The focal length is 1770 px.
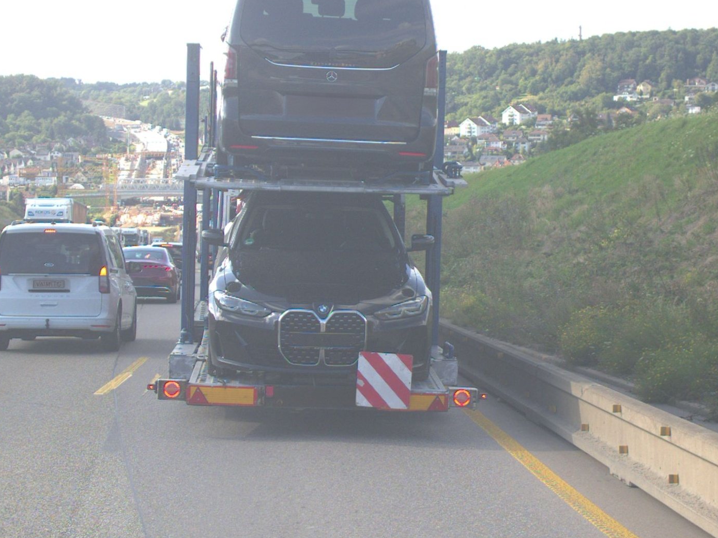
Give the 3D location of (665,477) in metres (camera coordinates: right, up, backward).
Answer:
(1.90, -1.29, -11.05)

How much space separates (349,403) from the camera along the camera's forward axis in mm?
13786

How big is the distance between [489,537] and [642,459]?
249 centimetres

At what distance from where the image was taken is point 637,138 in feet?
226

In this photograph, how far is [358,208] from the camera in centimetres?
1557

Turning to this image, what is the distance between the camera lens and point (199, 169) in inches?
623

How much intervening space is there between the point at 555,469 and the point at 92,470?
324cm

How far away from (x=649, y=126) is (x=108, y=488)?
197 ft

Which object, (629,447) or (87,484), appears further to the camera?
(629,447)

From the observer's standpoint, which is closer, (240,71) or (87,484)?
(87,484)

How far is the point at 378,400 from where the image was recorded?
1357cm

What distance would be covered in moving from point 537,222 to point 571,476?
151 feet

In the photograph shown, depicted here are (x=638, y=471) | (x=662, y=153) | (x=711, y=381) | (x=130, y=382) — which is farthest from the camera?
(x=662, y=153)

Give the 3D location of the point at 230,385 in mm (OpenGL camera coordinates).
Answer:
(-1016, -915, -13979)

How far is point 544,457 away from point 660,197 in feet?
120

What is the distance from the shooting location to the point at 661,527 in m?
9.97

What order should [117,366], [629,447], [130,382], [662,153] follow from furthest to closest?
1. [662,153]
2. [117,366]
3. [130,382]
4. [629,447]

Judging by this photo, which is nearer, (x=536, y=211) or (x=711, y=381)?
(x=711, y=381)

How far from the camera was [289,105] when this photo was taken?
14158mm

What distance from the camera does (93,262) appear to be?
23887 millimetres

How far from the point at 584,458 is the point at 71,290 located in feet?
40.2

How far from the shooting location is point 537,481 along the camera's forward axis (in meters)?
11.9

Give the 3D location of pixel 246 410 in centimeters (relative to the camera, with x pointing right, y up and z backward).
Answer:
(-88, -110, -1375)
